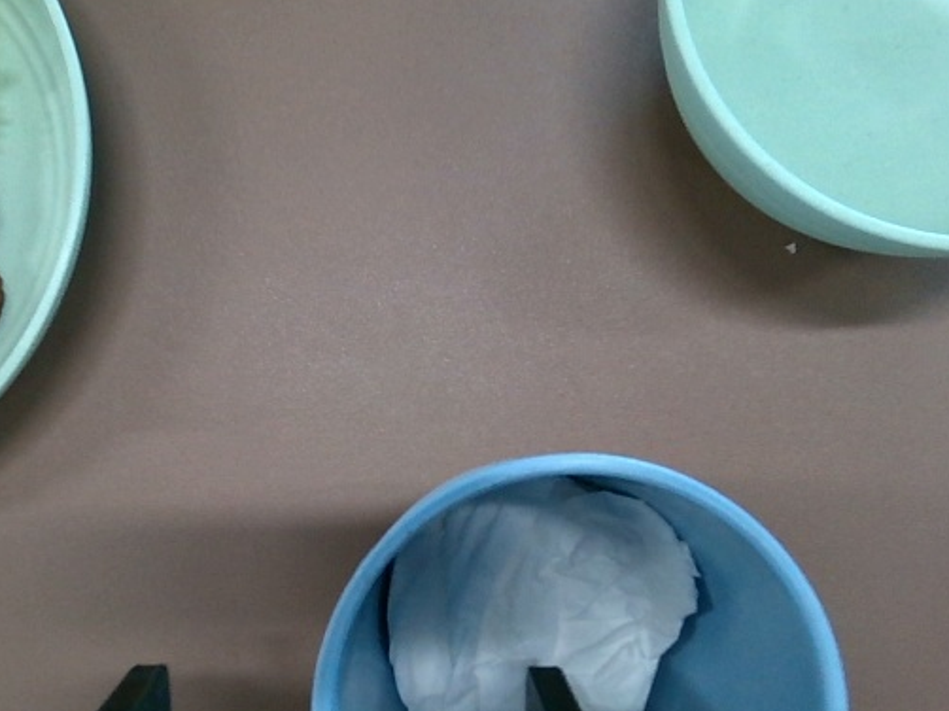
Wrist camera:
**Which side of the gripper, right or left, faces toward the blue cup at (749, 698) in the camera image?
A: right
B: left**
A

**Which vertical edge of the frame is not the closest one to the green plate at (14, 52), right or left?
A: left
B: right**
B

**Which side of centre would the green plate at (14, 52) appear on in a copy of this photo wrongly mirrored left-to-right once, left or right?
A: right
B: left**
A

